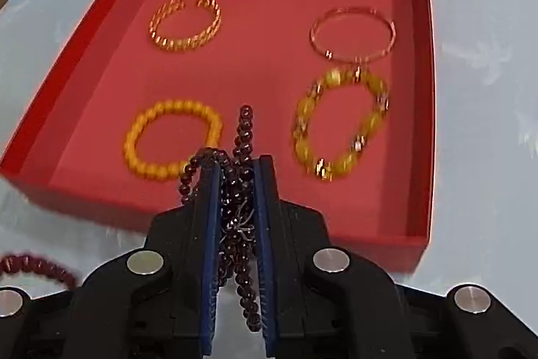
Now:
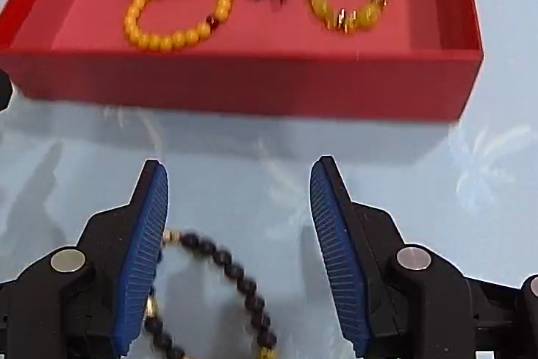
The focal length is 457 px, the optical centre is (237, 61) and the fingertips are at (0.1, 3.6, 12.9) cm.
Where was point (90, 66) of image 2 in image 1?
[92, 192]
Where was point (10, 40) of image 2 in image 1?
[21, 163]
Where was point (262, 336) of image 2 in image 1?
out of view
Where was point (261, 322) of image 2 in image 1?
out of view
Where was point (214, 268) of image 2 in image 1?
out of view
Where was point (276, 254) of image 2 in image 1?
out of view
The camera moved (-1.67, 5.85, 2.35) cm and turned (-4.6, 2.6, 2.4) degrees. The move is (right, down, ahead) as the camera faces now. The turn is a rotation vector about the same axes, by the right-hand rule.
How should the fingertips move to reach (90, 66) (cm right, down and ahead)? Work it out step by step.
Match in image 1: (92, 192)
Lens distortion: too large to triangulate
Depth ≈ 20.3 cm
Right of the camera ≈ -6.8 cm
Down from the camera ≈ 0.2 cm
From the fingertips = (right, down, depth) - fingertips = (-6.8, 0.2, 20.3) - (0.1, 3.6, 12.9) = (-6.9, -3.4, 7.4) cm
Between the fingers? no
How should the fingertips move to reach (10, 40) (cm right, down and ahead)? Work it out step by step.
Match in image 1: (21, 163)
Lens distortion: too large to triangulate
Depth ≈ 23.6 cm
Right of the camera ≈ -12.9 cm
Down from the camera ≈ -1.2 cm
From the fingertips = (right, down, depth) - fingertips = (-12.9, -1.2, 23.6) - (0.1, 3.6, 12.9) = (-13.0, -4.8, 10.7) cm
Between the fingers? no
